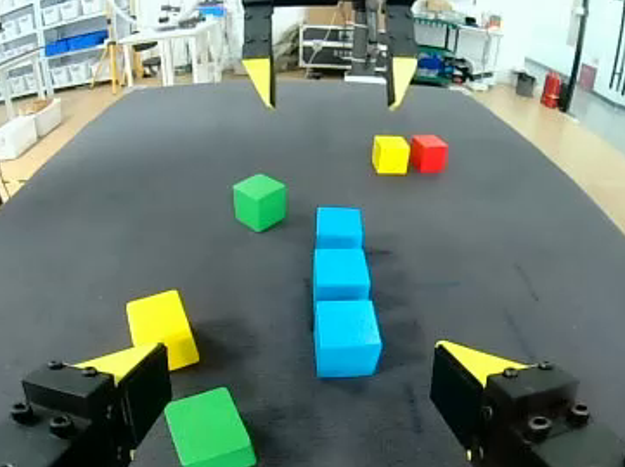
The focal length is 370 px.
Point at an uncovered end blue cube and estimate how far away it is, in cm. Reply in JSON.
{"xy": [347, 334], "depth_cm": 16.9}
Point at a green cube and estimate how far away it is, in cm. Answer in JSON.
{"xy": [208, 431], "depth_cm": 12.3}
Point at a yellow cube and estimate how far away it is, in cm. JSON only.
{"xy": [158, 322], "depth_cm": 16.5}
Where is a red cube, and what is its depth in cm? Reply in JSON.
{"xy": [428, 149], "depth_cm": 35.9}
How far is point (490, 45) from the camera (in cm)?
392.7
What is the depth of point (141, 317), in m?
0.167
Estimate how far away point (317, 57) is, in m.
3.532
